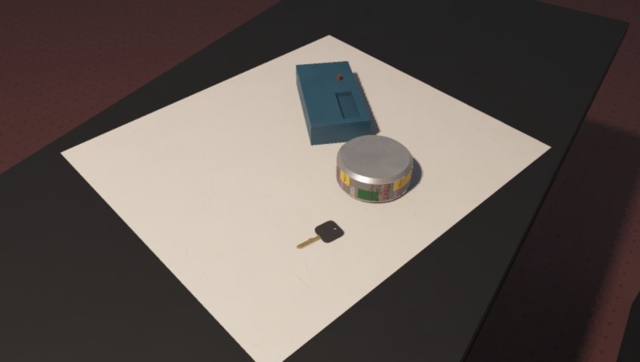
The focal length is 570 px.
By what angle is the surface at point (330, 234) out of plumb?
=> 90°.
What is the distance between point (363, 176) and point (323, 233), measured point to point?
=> 75 mm.
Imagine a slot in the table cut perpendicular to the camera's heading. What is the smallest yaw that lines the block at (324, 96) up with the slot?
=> 81°.
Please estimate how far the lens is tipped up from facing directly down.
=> 48°.
